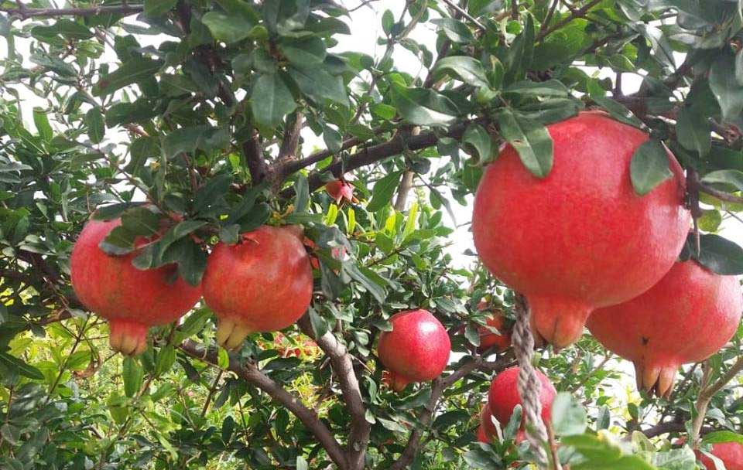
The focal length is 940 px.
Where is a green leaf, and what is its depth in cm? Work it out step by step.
Pixel: (127, 75)
Opposite edges: (93, 90), (161, 60)
Span in pixels = sqrt((161 - 93)**2 + (90 - 60)**2) = 74 px
Real span ~ 5.4 cm
Distance from the camera = focal length * real span / span in pixels = 940 * 5.4 / 74 = 68.6 cm
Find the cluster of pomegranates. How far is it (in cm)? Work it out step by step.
Pixel: (226, 286)
Opposite edges: (75, 288), (312, 284)
Span in pixels = sqrt((312 - 75)**2 + (288 - 284)**2) = 237 px
Real span ~ 17.2 cm
Distance from the camera = focal length * real span / span in pixels = 940 * 17.2 / 237 = 68.2 cm
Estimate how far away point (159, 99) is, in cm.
71.6
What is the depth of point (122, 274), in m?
0.68
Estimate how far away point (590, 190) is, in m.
0.57
